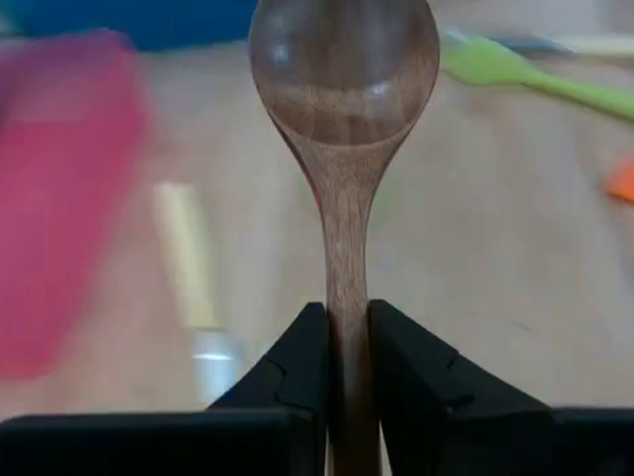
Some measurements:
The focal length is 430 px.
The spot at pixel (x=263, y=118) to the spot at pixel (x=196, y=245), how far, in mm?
about 128 mm
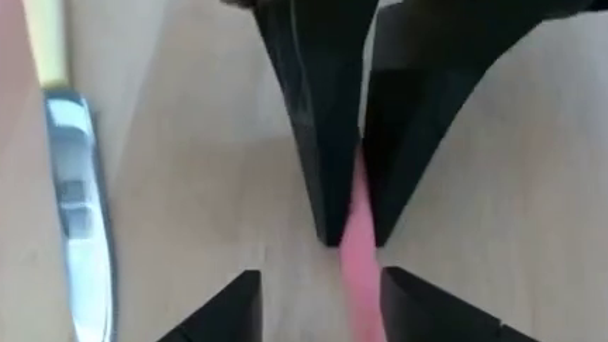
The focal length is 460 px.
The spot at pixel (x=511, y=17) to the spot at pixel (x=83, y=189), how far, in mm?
about 136 mm
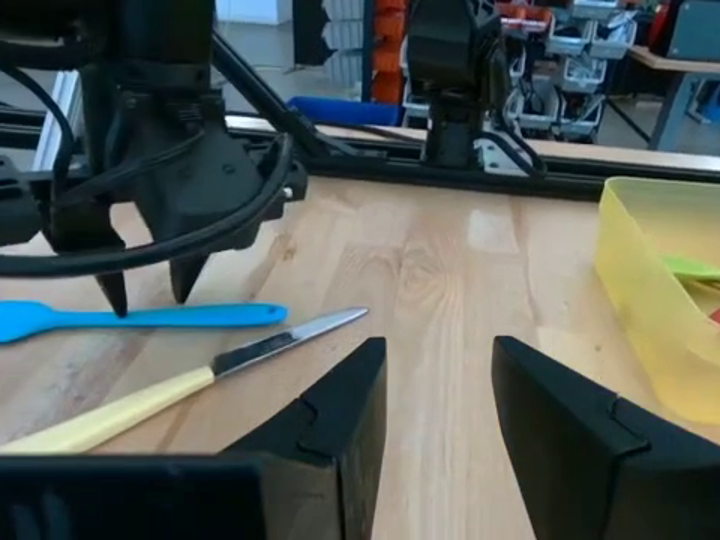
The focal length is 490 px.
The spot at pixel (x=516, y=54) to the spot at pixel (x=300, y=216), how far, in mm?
about 1751 mm
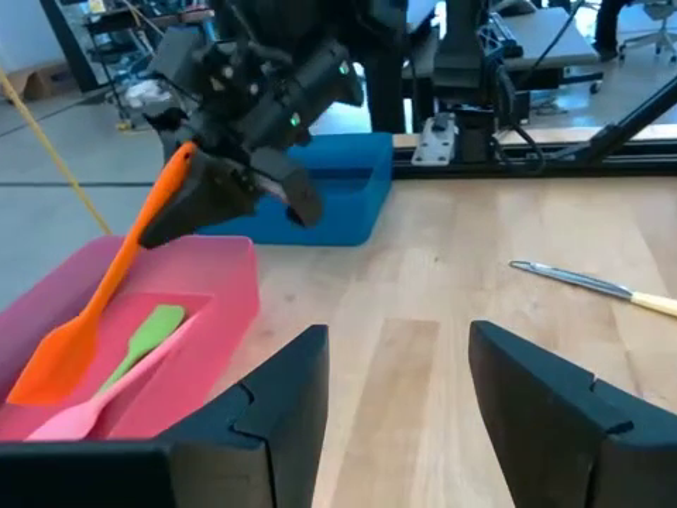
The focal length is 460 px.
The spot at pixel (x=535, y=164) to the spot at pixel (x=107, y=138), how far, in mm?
about 4284 mm
